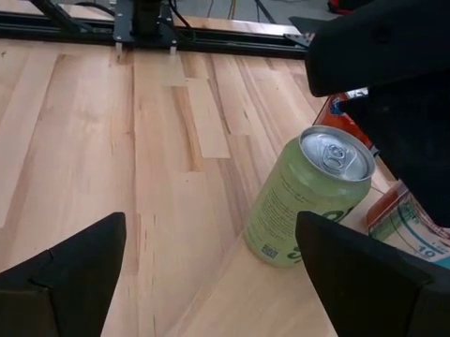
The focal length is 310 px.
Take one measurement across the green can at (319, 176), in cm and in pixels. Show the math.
Real size: about 12.7 cm
Edges: (249, 247), (357, 139)
Size in pixels = sqrt((357 - 249)^2 + (247 - 139)^2) = 153 px
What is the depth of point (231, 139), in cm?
46.7
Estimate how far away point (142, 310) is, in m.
0.282
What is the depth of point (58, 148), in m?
0.404
